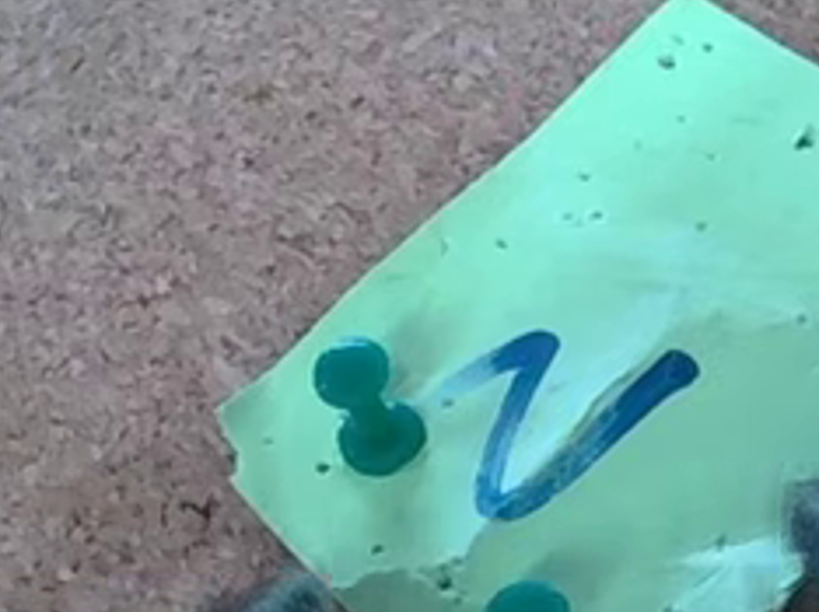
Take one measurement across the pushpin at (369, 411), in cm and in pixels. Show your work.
Actual size ≈ 1.3 cm
Edges: (336, 345), (398, 470)
Size in the image = √((398 − 336)² + (470 − 345)²) = 140 px
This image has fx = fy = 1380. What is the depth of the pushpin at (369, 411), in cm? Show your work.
Distance from the camera = focal length × actual size / size in the image = 1380 × 1.3 / 140 = 12.8 cm
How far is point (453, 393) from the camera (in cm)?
13.5
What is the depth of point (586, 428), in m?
0.130
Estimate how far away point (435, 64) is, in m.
0.156
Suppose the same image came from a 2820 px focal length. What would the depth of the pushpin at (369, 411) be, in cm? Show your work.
Distance from the camera = focal length × actual size / size in the image = 2820 × 1.3 / 140 = 26.2 cm
